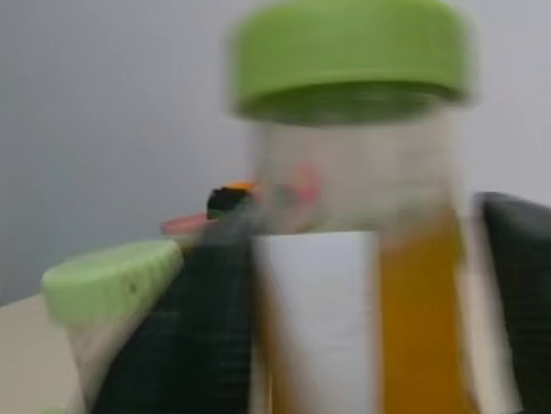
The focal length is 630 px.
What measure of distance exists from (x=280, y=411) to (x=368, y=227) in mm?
28

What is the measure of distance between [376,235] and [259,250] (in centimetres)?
1.5

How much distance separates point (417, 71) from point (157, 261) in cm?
9.5

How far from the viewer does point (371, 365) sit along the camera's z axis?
82mm

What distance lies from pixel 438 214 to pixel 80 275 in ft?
0.318

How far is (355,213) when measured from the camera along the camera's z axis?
7.8cm

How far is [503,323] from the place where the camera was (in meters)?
0.084

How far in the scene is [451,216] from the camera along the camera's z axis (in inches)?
3.38

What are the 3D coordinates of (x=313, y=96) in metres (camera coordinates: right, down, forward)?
(0.005, -0.014, 0.080)

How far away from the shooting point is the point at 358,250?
0.256 feet

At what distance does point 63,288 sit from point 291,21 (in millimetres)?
101

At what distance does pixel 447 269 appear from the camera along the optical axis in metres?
0.085

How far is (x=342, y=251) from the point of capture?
0.078m

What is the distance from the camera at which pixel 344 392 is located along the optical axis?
83 mm

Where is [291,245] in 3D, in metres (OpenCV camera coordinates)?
(0.002, 0.005, 0.079)

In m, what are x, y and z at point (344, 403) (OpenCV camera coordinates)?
(0.009, 0.026, 0.083)

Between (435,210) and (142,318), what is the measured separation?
0.130 ft

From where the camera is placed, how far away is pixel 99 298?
15.0 centimetres
